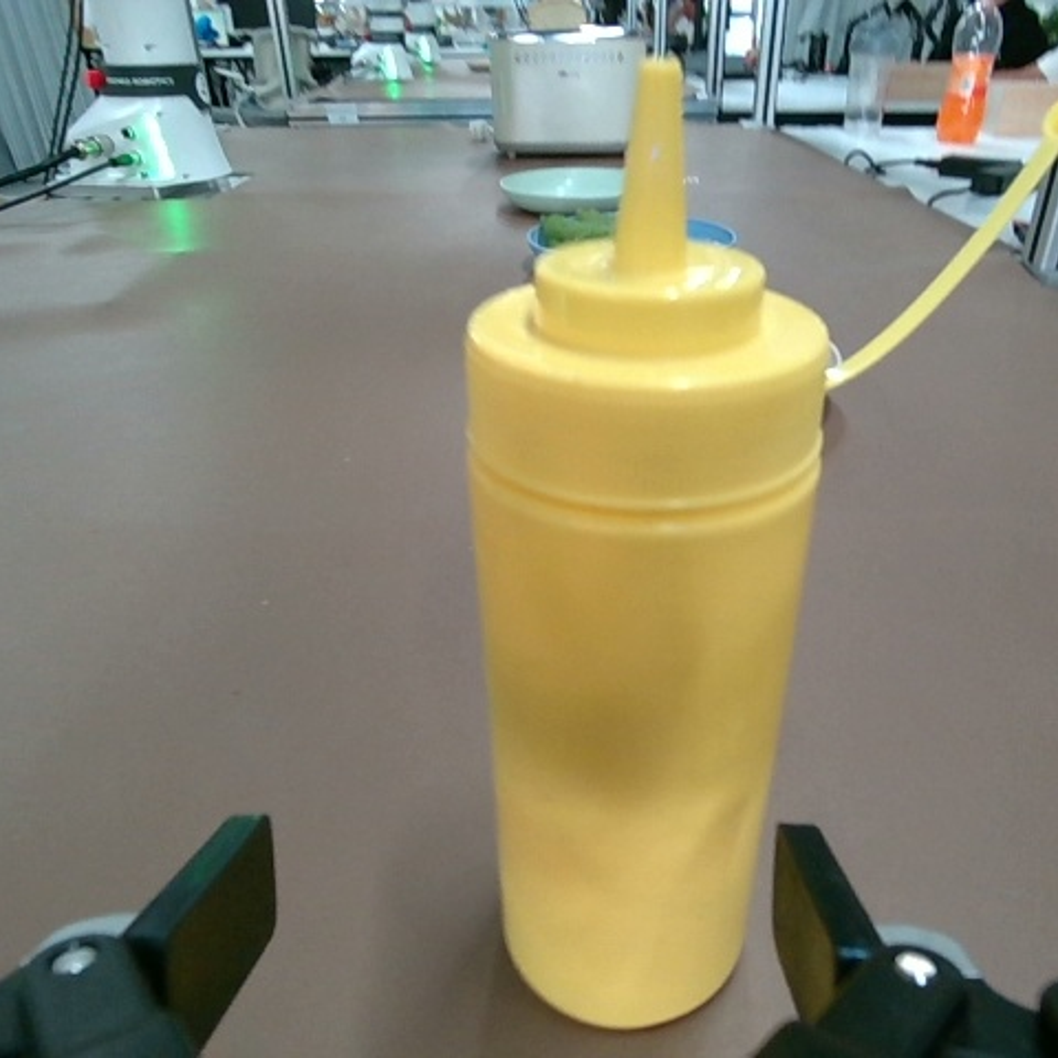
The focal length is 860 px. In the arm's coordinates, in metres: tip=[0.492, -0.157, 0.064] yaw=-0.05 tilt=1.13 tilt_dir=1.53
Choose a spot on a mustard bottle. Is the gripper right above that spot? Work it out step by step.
Mustard bottle: pixel (649, 386)
Spot straight below the gripper: (543, 1000)
Error right in the image ~ 0.021 m
Error up in the image ~ 0.001 m
Image right, in the arm's axes = (cos(yaw), sin(yaw)) = (cos(-0.05), sin(-0.05)) = (0.999, -0.050)
Image up, in the arm's axes = (-sin(yaw), cos(yaw)) = (0.050, 0.999)
Move = error right * image right + error up * image up = 0.021 * (0.999, -0.050) + 0.001 * (0.050, 0.999) = (0.021, 0.000) m
New position = tip + move = (0.492, -0.157) + (0.021, 0.000) = (0.513, -0.157) m
Length of the move = sqrt(0.021**2 + 0.000**2) = 0.021 m
Lined up (within 0.02 m)? 0.021 >= 0.02, so no
